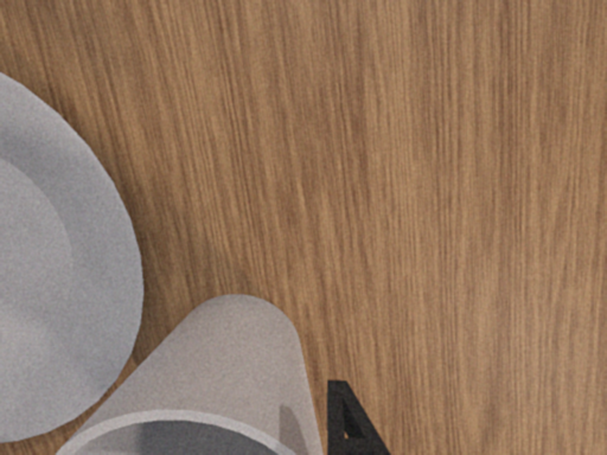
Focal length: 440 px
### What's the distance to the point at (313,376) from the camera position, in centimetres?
20.8 centimetres.

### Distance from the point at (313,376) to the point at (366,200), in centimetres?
8.7 centimetres.

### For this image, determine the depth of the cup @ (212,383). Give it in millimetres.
120 millimetres.

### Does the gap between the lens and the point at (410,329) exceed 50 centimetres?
No.

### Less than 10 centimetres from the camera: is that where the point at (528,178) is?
No.

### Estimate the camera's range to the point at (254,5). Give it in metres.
0.163 metres.

